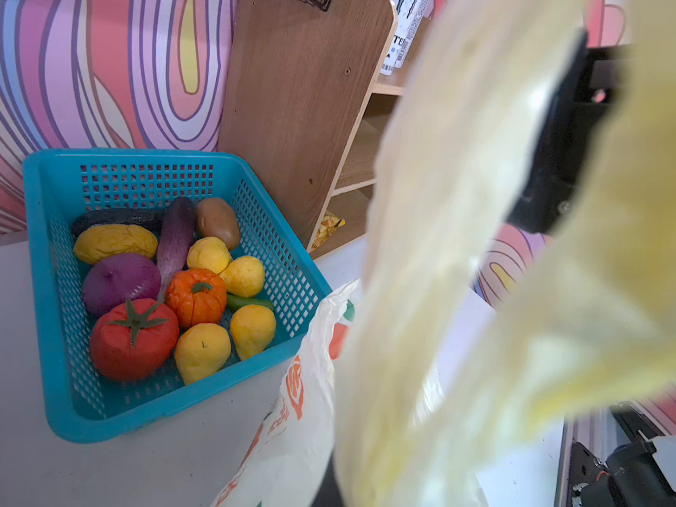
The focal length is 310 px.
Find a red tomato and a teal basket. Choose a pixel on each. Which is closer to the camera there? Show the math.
Red tomato: at (127, 361), depth ≈ 30.4 cm
Teal basket: at (74, 181), depth ≈ 40.6 cm
Compare the depths: 30.4 < 40.6
Closer to the camera: red tomato
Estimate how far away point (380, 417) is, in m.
0.076
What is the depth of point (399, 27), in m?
0.378
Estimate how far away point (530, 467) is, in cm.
45.9
